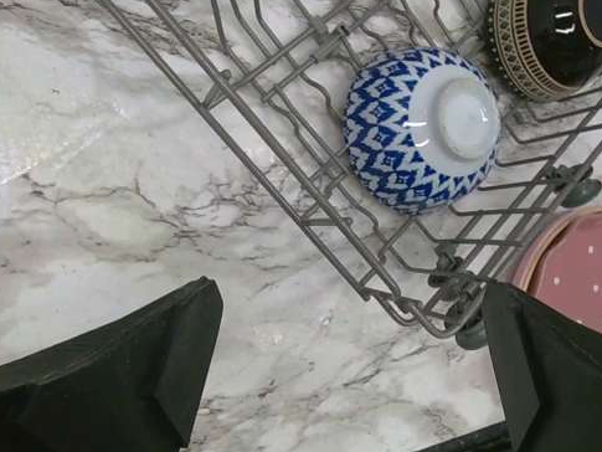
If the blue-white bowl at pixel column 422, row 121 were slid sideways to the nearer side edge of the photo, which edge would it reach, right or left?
right
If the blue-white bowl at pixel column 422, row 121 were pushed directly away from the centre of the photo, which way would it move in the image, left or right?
right
